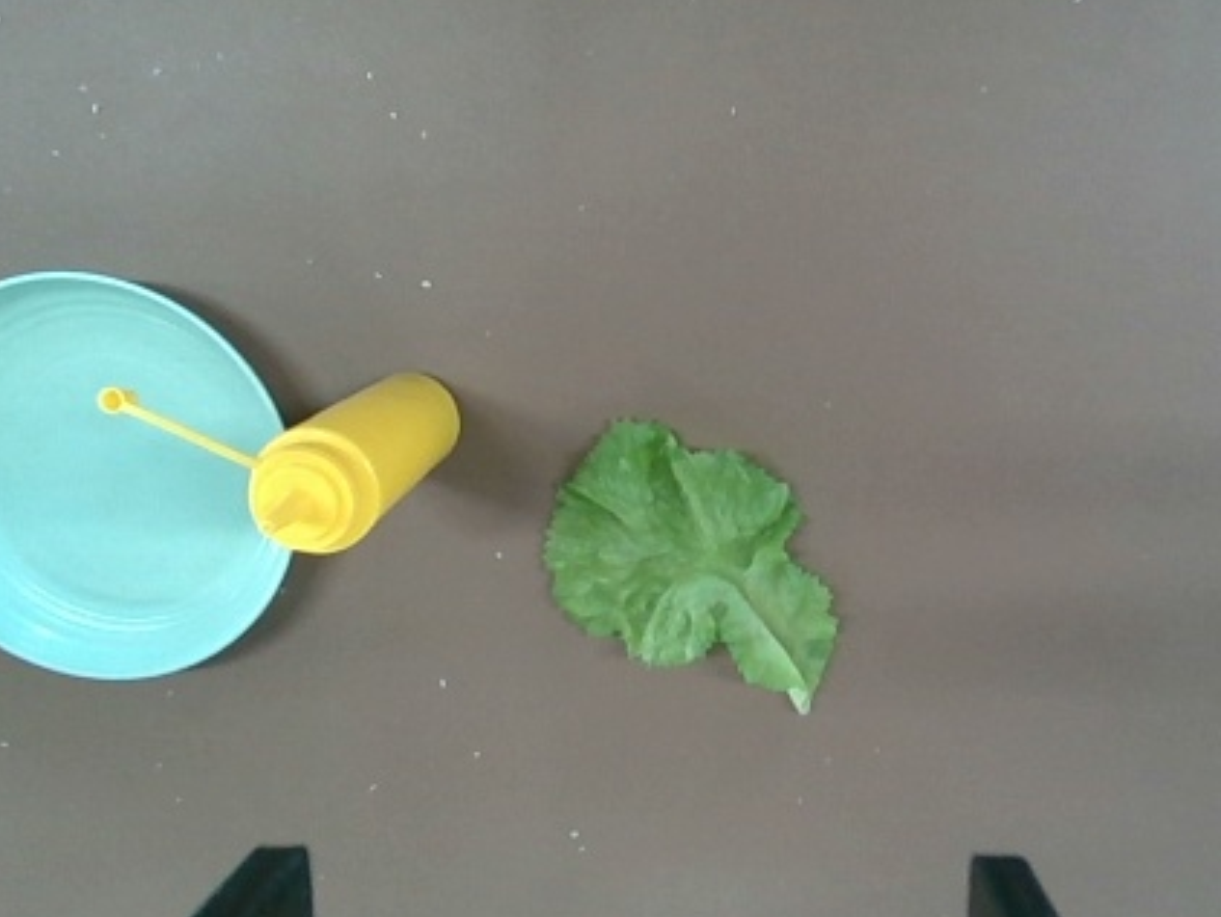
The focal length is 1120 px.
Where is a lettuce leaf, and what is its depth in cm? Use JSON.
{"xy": [690, 553], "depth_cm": 54.7}
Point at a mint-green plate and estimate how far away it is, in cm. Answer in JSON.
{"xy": [67, 484], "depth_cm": 54.7}
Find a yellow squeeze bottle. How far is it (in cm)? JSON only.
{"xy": [360, 467], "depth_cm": 40.8}
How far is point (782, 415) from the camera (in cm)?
54.0
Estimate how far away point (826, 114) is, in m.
0.51
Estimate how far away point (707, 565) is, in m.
0.55
